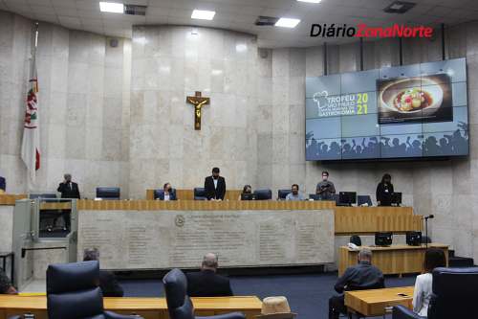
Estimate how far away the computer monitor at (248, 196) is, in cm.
1028.1
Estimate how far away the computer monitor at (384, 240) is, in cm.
968.8
